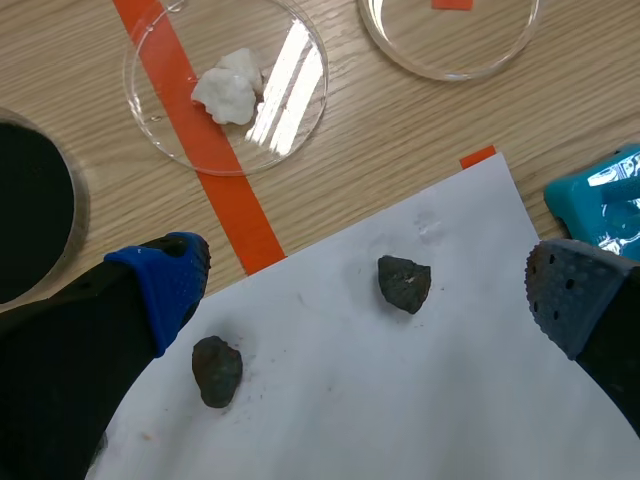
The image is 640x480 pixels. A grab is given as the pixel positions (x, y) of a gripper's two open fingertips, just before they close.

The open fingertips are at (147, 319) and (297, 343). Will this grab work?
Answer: No

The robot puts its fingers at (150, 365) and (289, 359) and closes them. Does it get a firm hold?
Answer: Yes

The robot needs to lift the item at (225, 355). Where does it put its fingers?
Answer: [[175, 373], [267, 363]]

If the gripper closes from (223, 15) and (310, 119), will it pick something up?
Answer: No

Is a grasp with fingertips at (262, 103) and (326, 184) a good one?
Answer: No

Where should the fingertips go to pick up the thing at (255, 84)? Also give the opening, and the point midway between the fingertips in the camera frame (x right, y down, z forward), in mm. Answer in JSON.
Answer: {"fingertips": [[174, 136], [292, 53]], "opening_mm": 66, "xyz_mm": [-41, -70, 180]}

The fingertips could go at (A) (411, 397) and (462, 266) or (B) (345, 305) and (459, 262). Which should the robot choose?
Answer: B

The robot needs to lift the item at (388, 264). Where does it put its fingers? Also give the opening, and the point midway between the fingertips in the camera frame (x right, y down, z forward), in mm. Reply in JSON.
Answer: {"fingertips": [[388, 333], [405, 234]], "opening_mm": 46, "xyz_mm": [34, 17, 181]}

